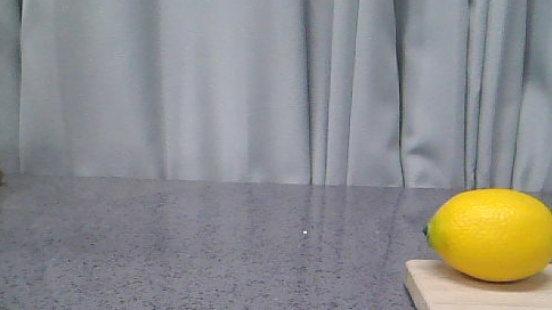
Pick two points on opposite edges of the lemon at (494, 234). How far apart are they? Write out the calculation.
Real size ≈ 6.4 cm
Edges: (494, 188), (494, 280)
Size in pixels = 280 − 188 = 92 px
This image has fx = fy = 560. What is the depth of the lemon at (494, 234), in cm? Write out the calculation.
Depth = focal length × real size / size in pixels = 560 × 6.4 / 92 = 39.0 cm
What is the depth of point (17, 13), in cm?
65.1
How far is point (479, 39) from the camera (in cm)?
67.2
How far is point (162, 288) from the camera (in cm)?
40.8
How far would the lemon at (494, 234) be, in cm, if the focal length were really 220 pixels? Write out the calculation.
Depth = focal length × real size / size in pixels = 220 × 6.4 / 92 = 15.3 cm
